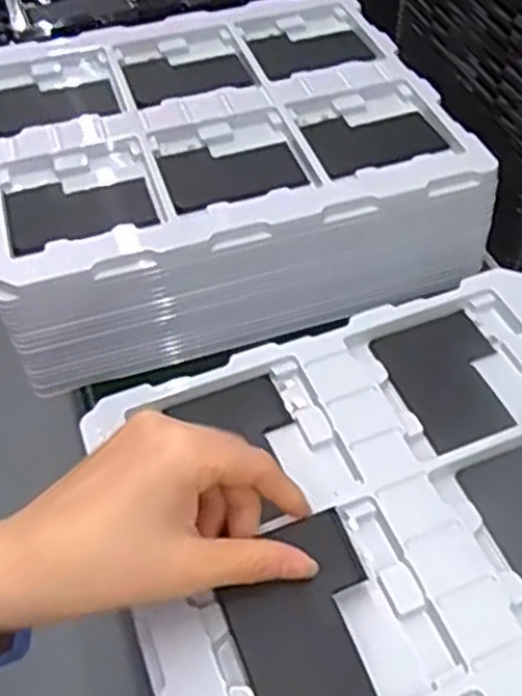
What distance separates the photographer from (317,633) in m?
0.335

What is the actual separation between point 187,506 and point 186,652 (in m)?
0.068

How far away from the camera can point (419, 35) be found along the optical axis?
59.3 centimetres

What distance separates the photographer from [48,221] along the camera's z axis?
1.625ft

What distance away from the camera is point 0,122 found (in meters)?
0.573

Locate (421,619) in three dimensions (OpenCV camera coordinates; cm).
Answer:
(7.2, 12.2, 34.8)

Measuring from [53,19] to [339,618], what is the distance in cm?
57.7

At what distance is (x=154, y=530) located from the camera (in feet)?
1.042

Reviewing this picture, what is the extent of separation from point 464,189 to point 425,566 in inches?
9.82

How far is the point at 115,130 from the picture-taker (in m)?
0.546

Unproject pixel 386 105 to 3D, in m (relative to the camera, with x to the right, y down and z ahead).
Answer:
(0.090, -0.174, 0.557)

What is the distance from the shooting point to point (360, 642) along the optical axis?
332 millimetres

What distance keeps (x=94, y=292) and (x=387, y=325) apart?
0.173m

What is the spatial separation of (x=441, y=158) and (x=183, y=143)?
0.174m

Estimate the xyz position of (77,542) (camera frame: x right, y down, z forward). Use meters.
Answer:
(-0.071, 0.076, 0.309)

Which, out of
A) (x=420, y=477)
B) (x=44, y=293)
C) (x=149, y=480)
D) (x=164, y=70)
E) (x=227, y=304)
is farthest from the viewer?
(x=164, y=70)

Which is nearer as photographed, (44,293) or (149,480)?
(149,480)

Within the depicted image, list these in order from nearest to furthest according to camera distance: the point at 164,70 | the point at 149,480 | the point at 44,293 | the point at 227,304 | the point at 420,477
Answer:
1. the point at 149,480
2. the point at 420,477
3. the point at 44,293
4. the point at 227,304
5. the point at 164,70

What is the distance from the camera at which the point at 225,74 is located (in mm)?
598

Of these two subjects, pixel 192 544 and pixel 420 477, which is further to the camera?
pixel 420 477

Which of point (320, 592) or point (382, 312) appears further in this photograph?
point (382, 312)

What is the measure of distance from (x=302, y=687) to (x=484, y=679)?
7.5 cm

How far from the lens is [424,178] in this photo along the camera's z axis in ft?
1.603
